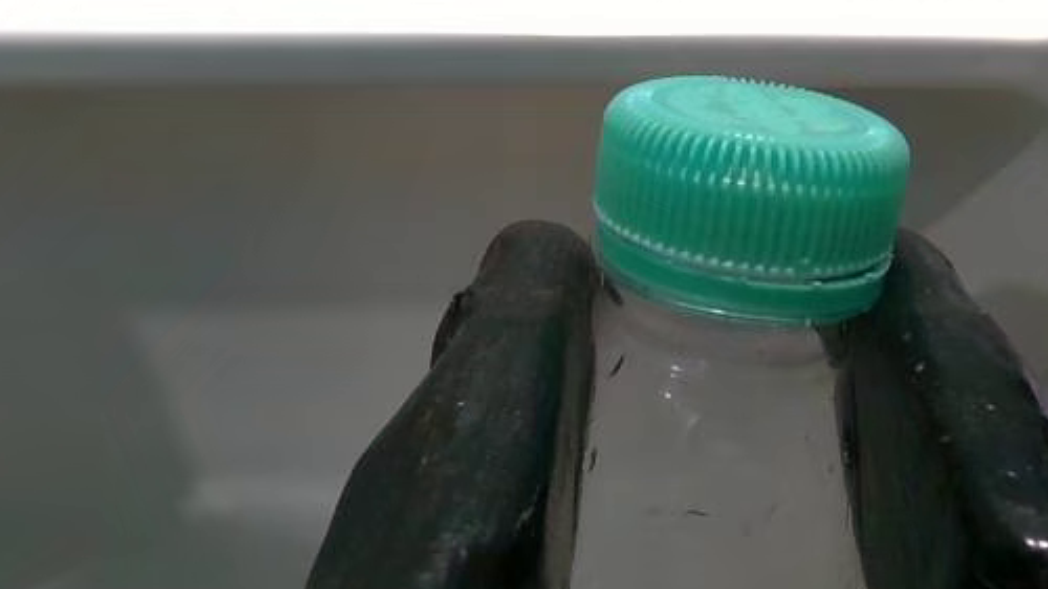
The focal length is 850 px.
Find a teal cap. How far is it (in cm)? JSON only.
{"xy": [747, 193], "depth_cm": 7.4}
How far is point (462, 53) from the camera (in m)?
0.120
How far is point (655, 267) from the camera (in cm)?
7.9
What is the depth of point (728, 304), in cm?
7.8
